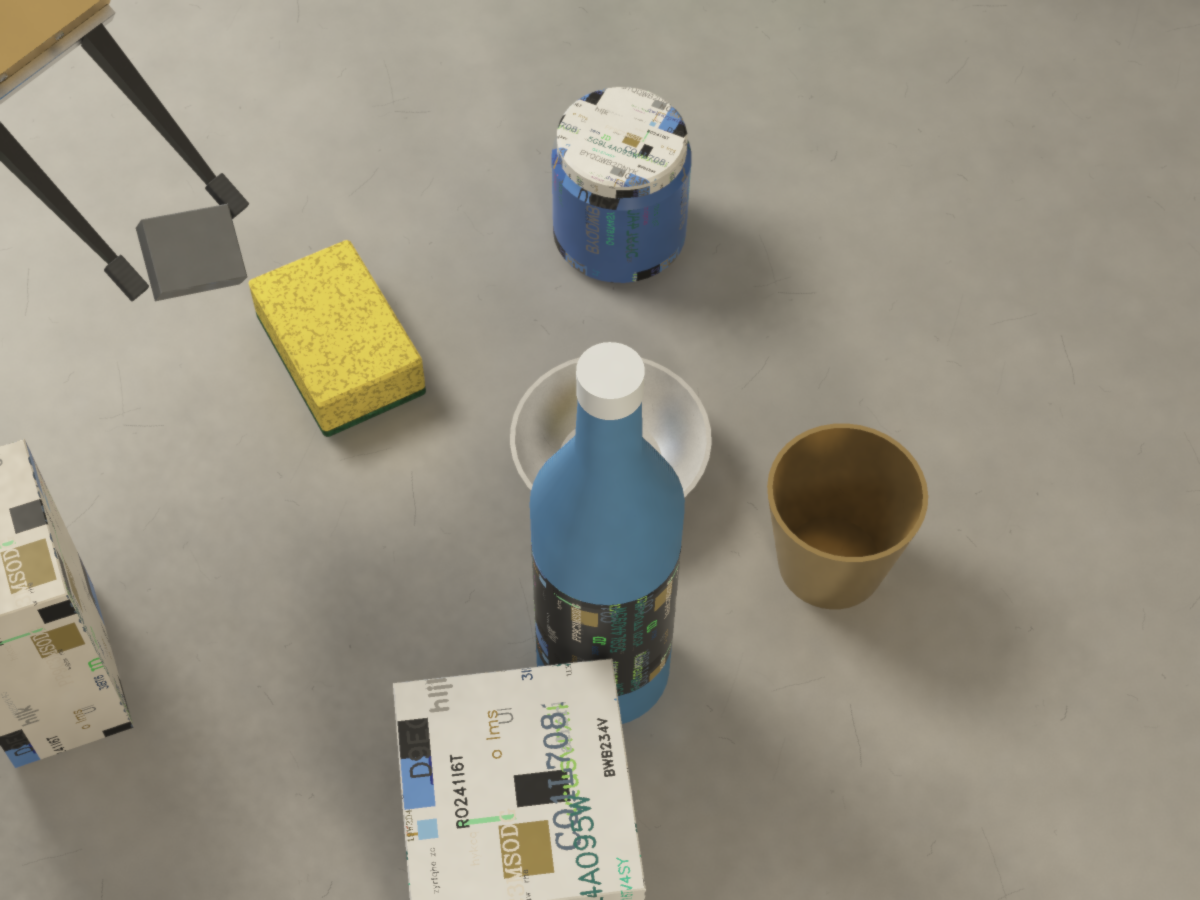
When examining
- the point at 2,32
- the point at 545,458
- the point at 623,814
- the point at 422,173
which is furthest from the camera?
the point at 422,173

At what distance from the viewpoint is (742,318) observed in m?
1.218

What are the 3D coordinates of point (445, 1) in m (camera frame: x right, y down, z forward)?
(-0.111, -0.321, 1.362)

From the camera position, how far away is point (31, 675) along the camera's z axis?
3.209 ft

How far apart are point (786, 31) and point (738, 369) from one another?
0.293 m

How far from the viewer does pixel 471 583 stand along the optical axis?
1116 mm

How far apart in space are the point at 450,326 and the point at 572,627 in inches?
12.03

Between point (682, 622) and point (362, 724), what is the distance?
192 millimetres

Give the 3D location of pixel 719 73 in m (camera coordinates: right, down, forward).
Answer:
(0.083, -0.263, 1.328)

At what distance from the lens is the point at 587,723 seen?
964 mm

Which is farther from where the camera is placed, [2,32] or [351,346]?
[351,346]

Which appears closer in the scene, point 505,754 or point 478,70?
point 505,754

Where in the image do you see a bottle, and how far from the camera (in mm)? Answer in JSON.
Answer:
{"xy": [608, 537], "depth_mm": 900}

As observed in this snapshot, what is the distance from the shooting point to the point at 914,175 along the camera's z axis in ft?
4.205

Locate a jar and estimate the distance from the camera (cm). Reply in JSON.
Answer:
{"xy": [620, 184], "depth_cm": 114.8}

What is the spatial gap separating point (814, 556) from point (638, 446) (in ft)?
0.663

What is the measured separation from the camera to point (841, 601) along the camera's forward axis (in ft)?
3.595

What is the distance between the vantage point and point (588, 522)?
897mm

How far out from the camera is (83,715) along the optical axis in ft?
3.389
